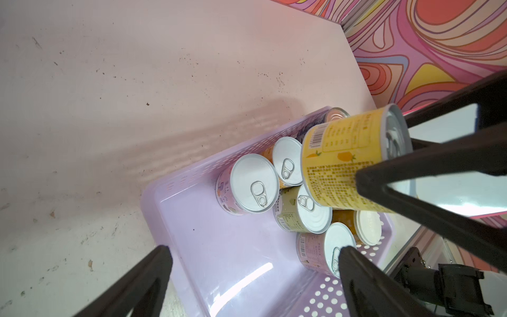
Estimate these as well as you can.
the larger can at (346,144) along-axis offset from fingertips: 61 mm
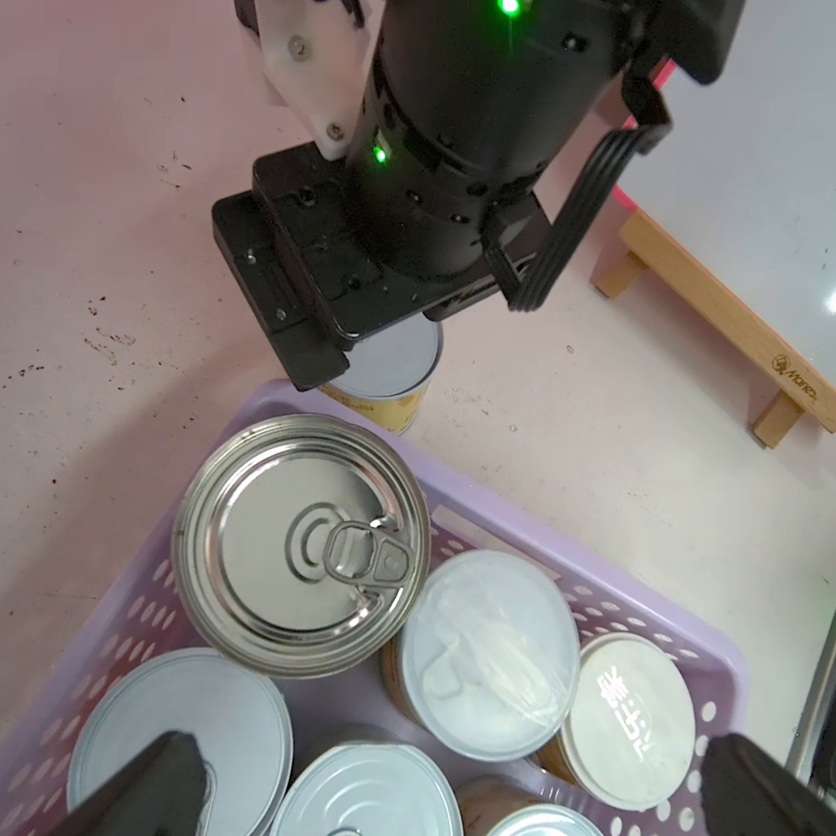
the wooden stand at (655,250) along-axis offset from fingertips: 313 mm
